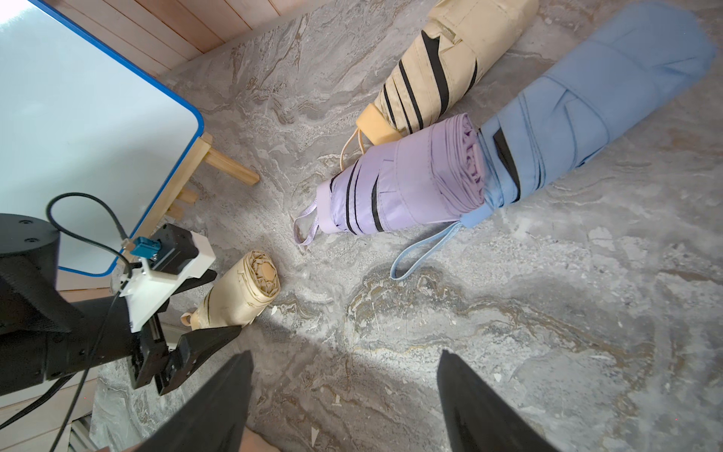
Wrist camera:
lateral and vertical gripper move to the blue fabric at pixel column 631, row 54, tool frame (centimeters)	right: 16.5 and up: 10.4
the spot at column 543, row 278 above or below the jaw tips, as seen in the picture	above
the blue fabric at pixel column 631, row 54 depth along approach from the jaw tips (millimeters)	112
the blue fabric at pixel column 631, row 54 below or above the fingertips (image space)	above
